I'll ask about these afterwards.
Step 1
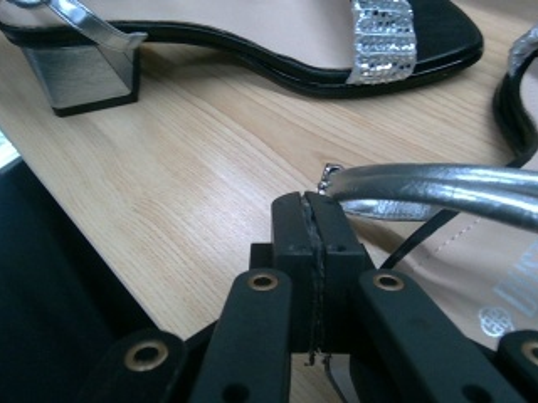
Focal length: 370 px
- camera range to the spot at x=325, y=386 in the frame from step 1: 4 inches.
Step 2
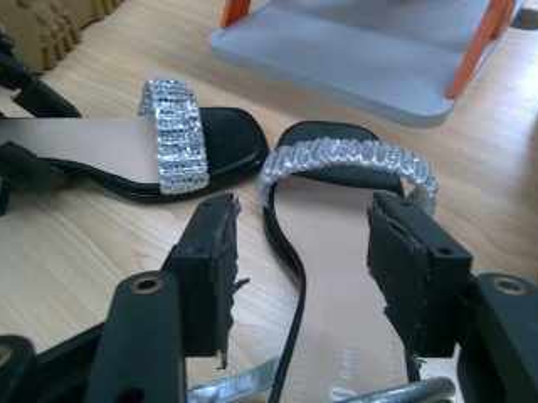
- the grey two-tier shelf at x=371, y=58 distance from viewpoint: 13 inches.
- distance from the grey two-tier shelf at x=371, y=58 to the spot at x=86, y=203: 10 inches.
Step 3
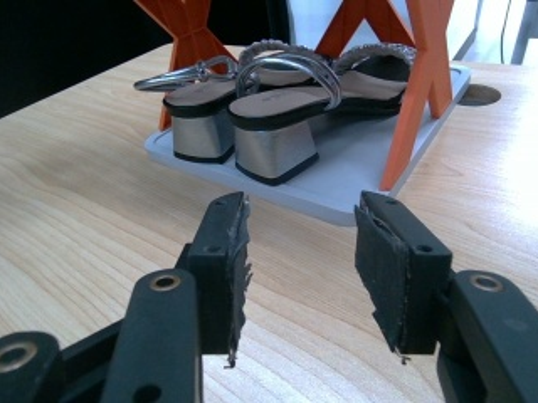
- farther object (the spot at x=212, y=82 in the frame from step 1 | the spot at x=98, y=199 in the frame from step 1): The spot at x=212, y=82 in the frame from step 1.
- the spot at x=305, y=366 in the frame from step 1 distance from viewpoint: 4 inches.
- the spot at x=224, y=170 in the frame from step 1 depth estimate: 7 inches.
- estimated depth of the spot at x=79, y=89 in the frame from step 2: 14 inches.
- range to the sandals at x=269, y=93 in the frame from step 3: 11 inches.
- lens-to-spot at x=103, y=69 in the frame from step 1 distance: 7 inches.
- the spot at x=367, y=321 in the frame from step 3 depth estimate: 7 inches.
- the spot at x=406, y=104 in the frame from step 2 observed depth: 11 inches.
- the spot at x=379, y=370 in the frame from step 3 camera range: 7 inches.
